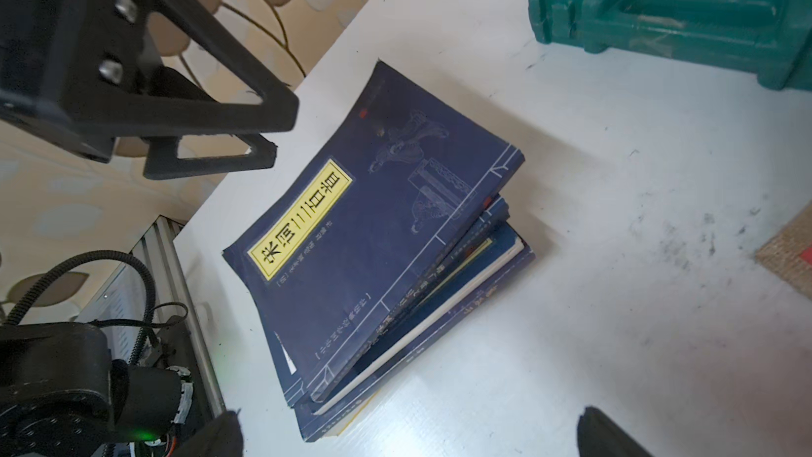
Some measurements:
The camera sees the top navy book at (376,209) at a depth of twenty-two centimetres.
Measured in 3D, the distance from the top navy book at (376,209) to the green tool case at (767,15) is twenty-six centimetres.
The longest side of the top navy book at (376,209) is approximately eighteen centimetres.
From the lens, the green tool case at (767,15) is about twenty centimetres away.
